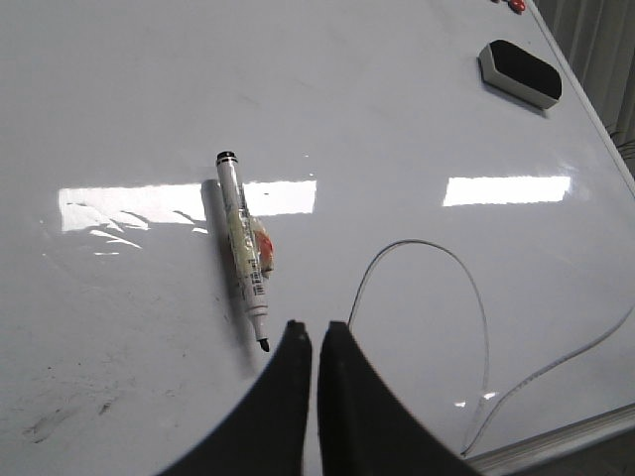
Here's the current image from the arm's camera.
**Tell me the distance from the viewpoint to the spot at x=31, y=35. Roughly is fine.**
Approx. 342mm

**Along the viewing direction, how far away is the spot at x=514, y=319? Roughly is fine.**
Approx. 433mm

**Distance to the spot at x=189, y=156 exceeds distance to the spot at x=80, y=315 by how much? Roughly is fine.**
Approx. 80mm

